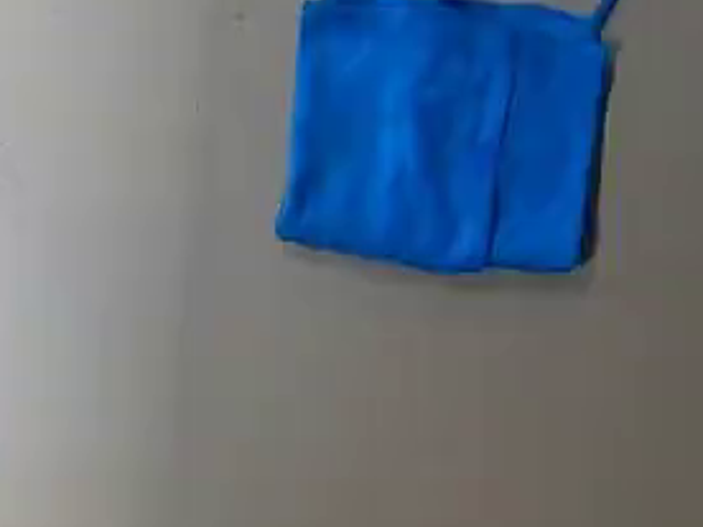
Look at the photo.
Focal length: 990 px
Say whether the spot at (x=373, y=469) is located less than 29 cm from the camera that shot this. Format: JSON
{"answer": false}
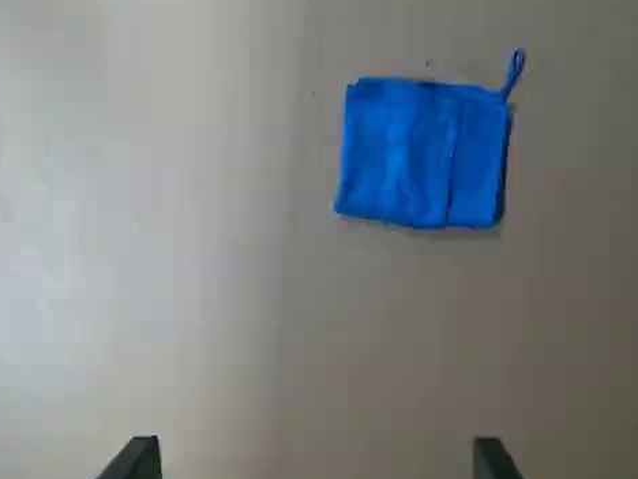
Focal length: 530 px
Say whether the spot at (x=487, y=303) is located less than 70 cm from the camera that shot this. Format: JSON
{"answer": true}
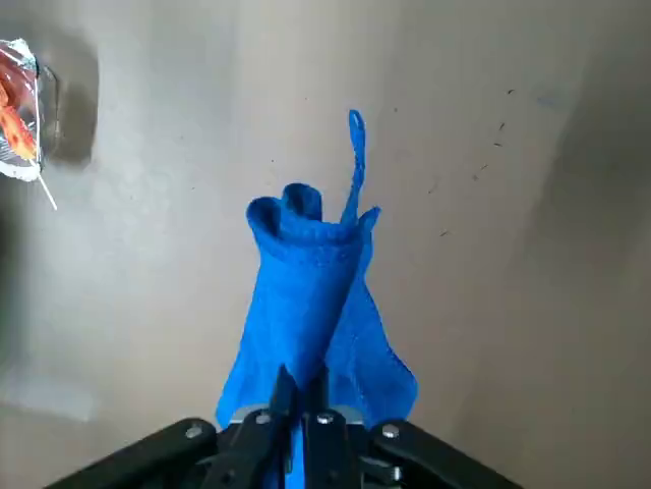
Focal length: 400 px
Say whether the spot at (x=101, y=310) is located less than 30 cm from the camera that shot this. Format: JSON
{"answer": false}
